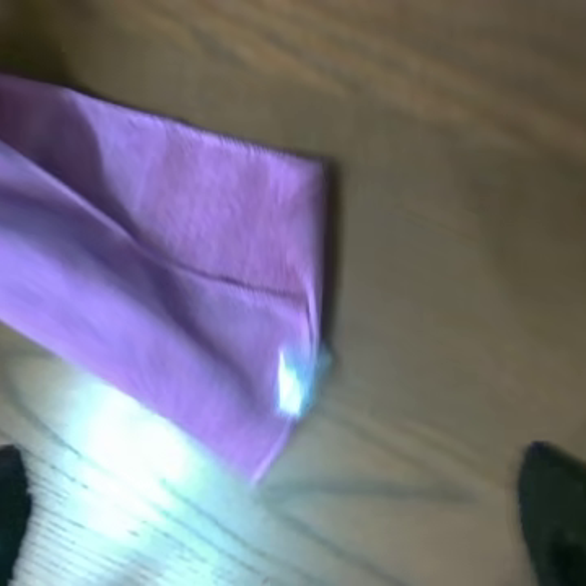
In image terms, is the purple cloth at <119, 227> left of the end effector? Yes or no? Answer: yes
